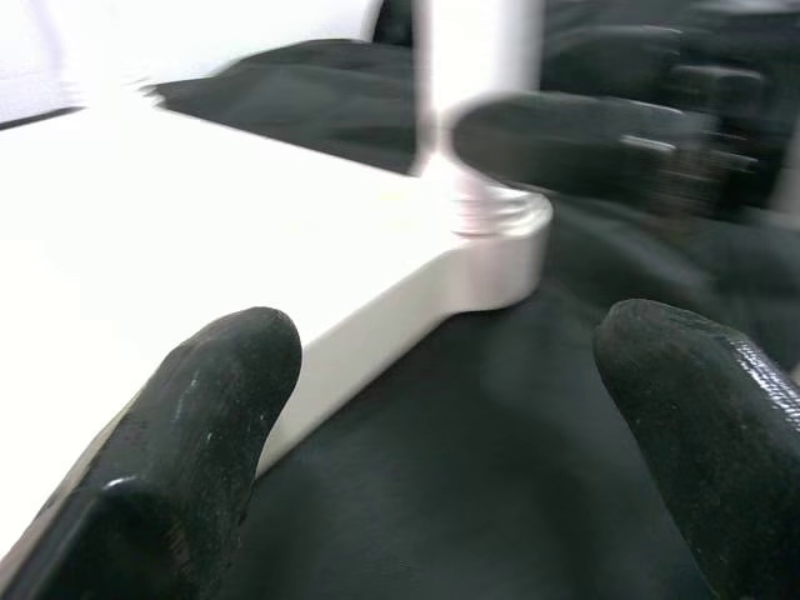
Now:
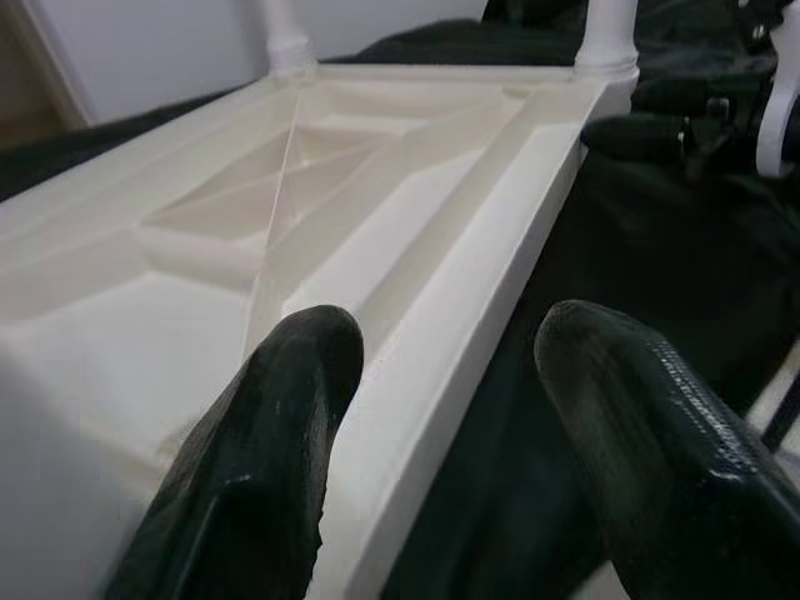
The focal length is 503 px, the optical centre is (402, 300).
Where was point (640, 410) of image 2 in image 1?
on the gripper
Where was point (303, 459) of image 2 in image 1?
on the gripper
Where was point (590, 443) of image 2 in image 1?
on the gripper
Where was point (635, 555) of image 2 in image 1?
on the gripper
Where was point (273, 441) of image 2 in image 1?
on the gripper
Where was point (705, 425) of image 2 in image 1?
on the gripper
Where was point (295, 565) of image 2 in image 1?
on the gripper
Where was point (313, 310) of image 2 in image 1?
on the gripper
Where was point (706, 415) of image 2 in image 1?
on the gripper
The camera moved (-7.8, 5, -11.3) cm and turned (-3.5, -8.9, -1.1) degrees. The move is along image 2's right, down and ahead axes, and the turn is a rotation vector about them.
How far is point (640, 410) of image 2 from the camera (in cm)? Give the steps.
Same point in image 1: it moves with the camera, so can't triangulate
Depth by eye ≈ 6.5 cm
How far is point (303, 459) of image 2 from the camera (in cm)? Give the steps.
Same point in image 1: it moves with the camera, so can't triangulate
Depth by eye ≈ 6.5 cm
